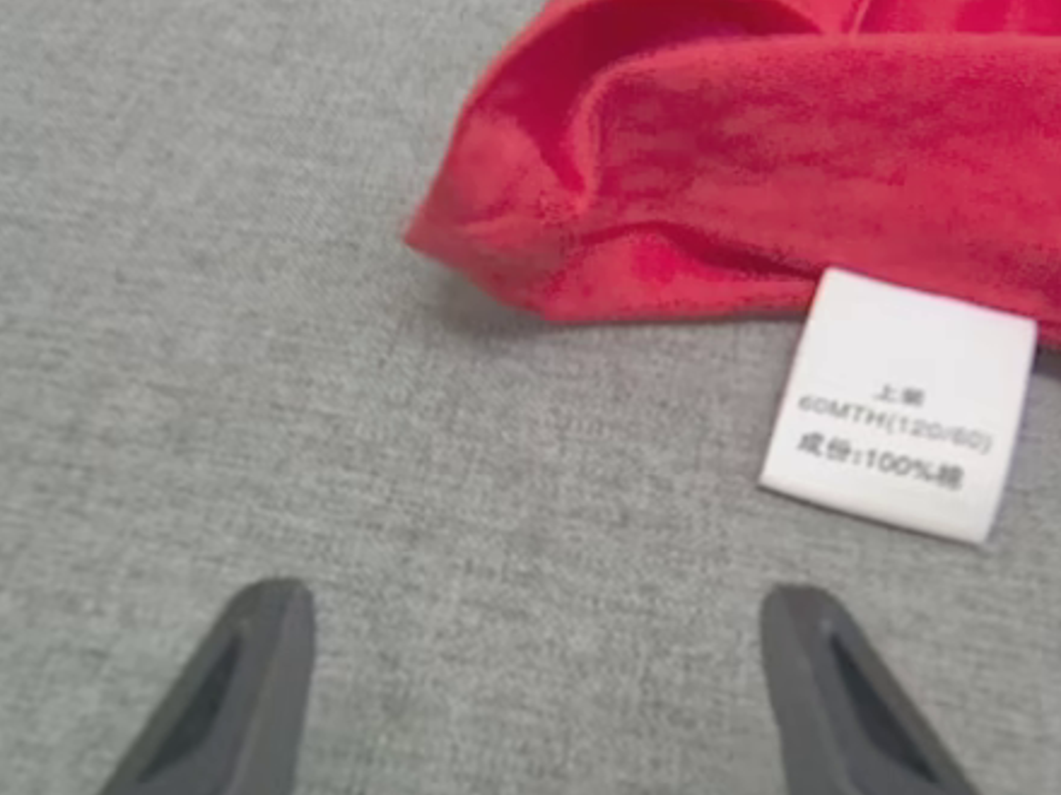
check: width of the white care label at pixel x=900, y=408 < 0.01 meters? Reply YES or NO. NO
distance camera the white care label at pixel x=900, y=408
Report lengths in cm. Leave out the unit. 13.7
